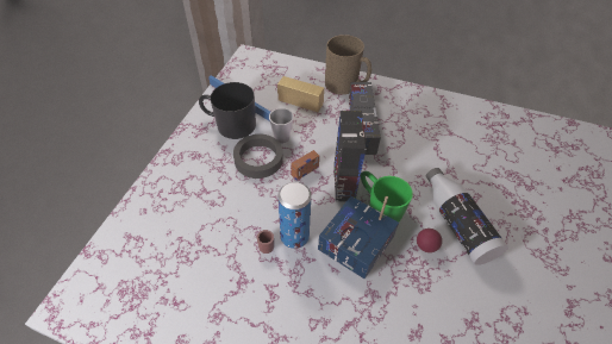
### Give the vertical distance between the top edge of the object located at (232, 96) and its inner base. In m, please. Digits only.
0.08

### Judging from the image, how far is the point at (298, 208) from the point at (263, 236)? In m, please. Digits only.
0.13

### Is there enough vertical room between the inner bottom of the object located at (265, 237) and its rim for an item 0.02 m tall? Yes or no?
yes

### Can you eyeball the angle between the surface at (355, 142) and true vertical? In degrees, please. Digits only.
88

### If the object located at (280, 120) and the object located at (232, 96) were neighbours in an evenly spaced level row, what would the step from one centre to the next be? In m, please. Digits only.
0.11

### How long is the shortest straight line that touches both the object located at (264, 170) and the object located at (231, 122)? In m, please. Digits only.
0.02

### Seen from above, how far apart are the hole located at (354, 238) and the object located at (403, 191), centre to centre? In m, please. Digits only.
0.11

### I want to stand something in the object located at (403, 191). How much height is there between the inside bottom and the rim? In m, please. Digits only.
0.06

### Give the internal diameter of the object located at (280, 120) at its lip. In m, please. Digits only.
0.05

